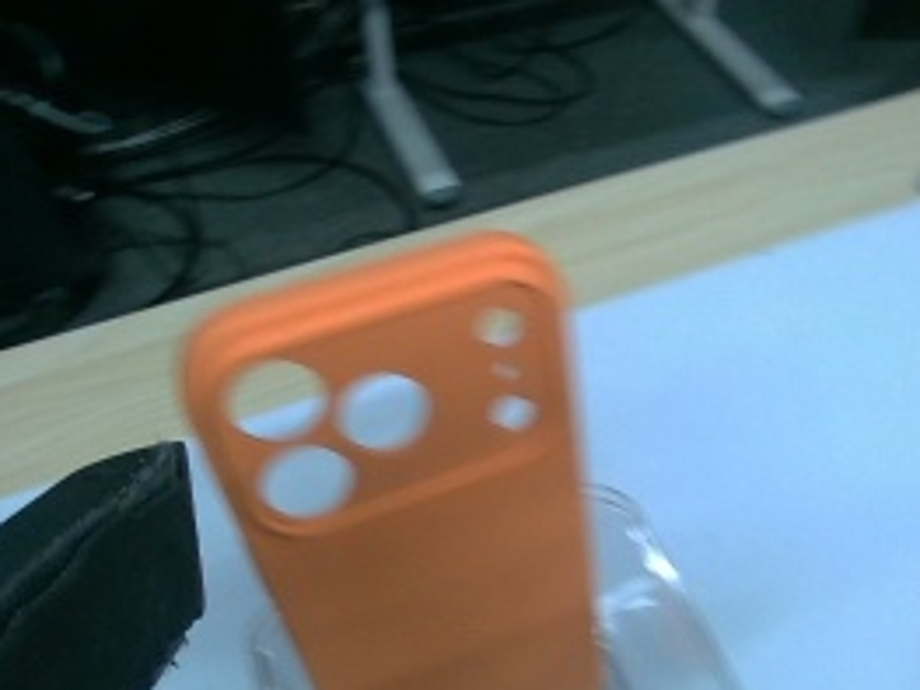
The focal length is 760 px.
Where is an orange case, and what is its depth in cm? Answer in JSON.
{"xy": [432, 579], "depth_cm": 17.3}
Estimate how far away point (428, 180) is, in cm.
142.6
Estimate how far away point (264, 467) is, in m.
0.144
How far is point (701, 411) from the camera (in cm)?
29.9
